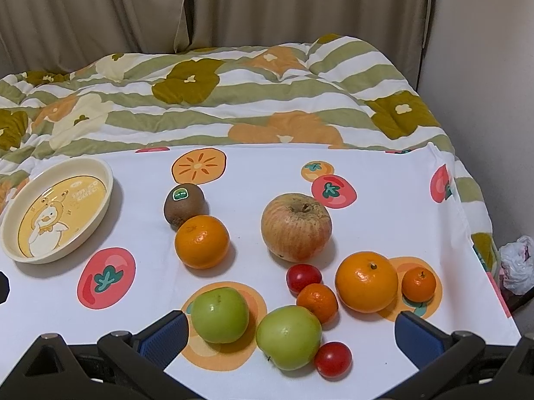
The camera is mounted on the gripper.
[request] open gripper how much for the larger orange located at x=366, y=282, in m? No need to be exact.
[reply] Probably around 0.06 m.
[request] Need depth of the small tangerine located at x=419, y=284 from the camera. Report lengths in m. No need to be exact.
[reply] It's 0.31 m away.
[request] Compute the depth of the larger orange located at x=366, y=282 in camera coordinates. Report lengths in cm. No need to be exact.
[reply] Roughly 29 cm from the viewpoint.
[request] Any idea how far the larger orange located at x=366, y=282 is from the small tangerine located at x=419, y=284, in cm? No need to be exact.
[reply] Close to 6 cm.
